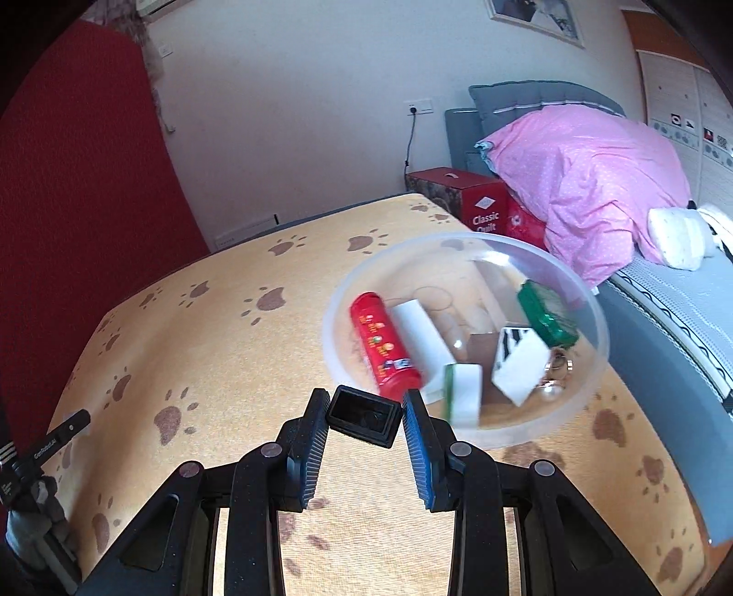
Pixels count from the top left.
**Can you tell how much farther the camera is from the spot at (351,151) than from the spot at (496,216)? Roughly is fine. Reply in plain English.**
That's about 18 centimeters.

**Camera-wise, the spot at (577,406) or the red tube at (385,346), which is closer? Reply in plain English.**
The spot at (577,406) is closest.

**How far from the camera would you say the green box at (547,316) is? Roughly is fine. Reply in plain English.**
18 centimeters or so.

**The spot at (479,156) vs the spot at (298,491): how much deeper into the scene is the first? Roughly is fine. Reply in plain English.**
119 centimeters, approximately.

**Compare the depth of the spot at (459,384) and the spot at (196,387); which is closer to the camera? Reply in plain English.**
The spot at (459,384), I think.

